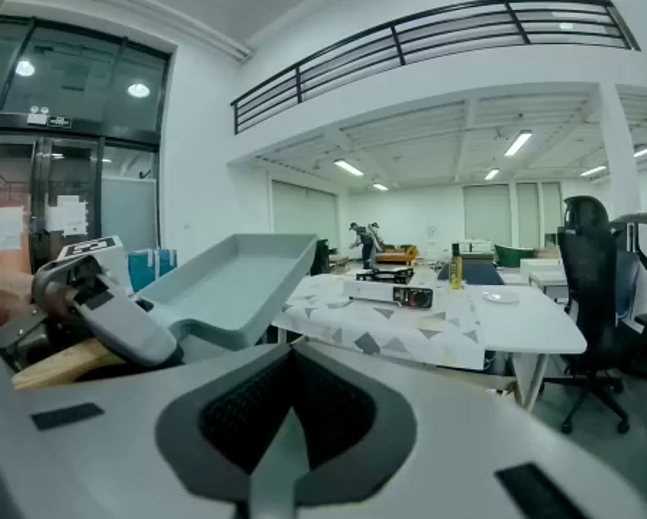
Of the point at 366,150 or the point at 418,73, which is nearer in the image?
the point at 418,73

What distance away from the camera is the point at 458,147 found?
336.6cm

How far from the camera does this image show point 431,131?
292.4 cm

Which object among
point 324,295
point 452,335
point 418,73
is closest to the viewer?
point 452,335

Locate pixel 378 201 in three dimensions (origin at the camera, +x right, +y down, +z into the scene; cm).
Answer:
(166.7, -170.6, 628.4)

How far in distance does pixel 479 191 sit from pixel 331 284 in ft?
19.796

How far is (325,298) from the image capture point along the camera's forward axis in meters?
0.840

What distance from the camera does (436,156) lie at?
3814 millimetres

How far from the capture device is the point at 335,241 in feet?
22.022

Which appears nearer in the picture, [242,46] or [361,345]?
[361,345]

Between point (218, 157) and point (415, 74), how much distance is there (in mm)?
3217

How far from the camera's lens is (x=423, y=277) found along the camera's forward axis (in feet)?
2.722

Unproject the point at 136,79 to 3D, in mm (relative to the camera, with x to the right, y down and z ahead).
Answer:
(-3004, -2944, 2009)

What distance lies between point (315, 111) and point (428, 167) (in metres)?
3.203

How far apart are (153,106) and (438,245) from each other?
23.286 ft

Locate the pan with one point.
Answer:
(223, 287)

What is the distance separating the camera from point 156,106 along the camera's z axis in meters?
2.418

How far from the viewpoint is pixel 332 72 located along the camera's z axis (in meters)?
2.319
